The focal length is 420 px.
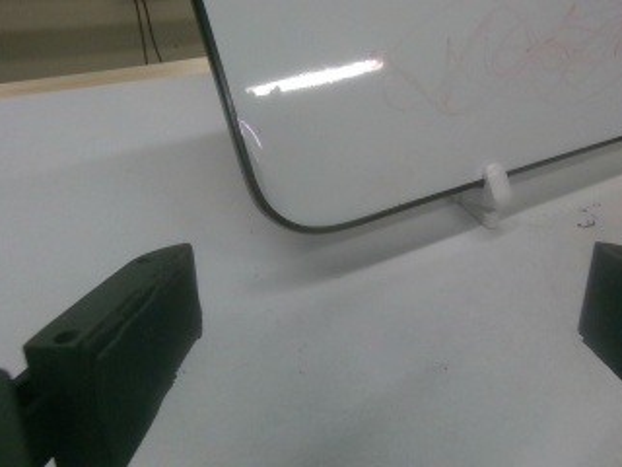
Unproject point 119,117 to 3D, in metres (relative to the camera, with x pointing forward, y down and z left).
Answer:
(0.328, -0.087, 0.142)

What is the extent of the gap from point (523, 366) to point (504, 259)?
0.062 m

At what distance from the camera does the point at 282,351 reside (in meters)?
0.177

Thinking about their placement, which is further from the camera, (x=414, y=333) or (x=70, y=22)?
(x=70, y=22)

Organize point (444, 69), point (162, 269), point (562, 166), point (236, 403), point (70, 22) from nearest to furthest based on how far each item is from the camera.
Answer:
point (162, 269)
point (236, 403)
point (444, 69)
point (562, 166)
point (70, 22)

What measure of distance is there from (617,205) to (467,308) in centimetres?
13.6

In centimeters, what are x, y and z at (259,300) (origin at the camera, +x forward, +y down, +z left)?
(19.8, 3.1, 2.3)

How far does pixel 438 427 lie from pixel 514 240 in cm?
11.7

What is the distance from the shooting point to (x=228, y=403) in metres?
0.162

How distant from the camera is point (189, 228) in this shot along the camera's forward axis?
0.237 metres

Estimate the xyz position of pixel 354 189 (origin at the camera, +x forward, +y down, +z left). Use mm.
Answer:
(196, -20, -21)

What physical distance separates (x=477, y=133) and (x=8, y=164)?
0.949 feet

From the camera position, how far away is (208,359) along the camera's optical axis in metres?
0.177

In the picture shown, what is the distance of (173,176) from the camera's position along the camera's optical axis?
0.900 ft

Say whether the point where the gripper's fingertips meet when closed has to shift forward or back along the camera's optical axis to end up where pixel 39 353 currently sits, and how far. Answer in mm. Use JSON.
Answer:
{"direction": "back", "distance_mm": 51}

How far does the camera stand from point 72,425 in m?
0.064

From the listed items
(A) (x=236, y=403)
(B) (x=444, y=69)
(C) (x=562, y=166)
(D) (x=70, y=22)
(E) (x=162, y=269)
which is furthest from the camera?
(D) (x=70, y=22)

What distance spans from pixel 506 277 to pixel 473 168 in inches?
2.31

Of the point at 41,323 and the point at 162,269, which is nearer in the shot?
the point at 162,269

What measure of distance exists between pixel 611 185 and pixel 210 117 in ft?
0.934

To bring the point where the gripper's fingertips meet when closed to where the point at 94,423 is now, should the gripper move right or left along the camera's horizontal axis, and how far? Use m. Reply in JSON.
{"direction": "left", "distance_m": 0.051}

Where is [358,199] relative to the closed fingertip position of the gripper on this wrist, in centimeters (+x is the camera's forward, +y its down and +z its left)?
(8.4, -2.3, -0.3)

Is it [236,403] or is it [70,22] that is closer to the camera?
[236,403]

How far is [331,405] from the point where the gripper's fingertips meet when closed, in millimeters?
75

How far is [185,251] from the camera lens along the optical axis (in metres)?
0.091

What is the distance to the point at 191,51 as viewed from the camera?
1.387 meters

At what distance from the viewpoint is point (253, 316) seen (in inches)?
7.54
